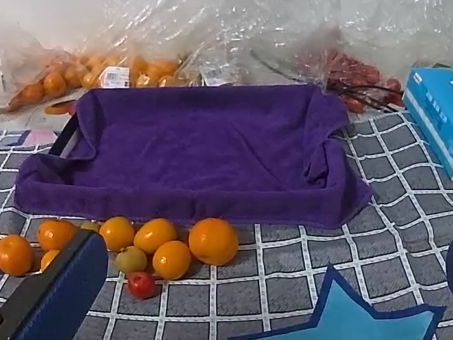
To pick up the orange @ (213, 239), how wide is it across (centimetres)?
4.2

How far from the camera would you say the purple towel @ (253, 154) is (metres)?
0.457

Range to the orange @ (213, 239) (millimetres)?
325

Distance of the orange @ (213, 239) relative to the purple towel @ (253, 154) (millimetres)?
148

